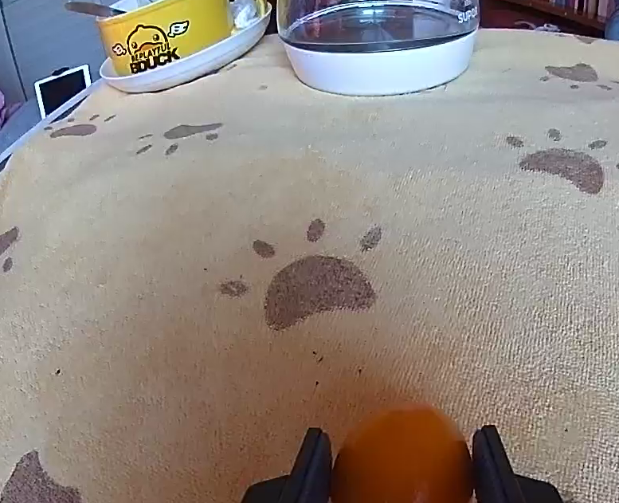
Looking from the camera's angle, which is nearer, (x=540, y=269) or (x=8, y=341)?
(x=540, y=269)

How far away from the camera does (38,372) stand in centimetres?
19.3

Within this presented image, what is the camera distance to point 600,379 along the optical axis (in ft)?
0.464

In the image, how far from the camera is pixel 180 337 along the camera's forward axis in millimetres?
193

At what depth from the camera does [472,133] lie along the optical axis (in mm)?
269

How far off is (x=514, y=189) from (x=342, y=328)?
0.113m

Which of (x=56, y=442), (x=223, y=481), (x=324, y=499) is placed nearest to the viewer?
(x=324, y=499)

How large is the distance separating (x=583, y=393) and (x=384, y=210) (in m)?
0.124

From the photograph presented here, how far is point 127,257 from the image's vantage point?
0.239 m

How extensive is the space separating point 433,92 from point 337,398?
24.6cm

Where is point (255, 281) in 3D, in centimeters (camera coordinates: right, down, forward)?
(-2.3, 1.2, 20.8)

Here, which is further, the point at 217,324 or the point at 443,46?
the point at 443,46

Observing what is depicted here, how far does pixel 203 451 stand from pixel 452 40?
30.0cm

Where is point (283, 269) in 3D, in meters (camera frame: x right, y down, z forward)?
(-0.011, 0.007, 0.212)

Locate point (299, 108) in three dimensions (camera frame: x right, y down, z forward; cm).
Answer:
(-1.0, -10.0, 33.4)

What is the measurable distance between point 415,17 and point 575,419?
0.902 ft

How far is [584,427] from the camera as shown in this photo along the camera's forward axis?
130mm

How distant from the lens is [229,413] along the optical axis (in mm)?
161

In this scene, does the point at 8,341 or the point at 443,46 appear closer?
the point at 8,341

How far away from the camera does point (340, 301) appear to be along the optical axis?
0.191 metres

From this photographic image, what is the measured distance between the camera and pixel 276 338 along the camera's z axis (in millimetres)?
183

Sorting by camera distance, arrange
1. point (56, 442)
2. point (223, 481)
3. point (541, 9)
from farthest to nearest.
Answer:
point (541, 9)
point (56, 442)
point (223, 481)

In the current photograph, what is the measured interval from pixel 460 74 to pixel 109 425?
0.329m
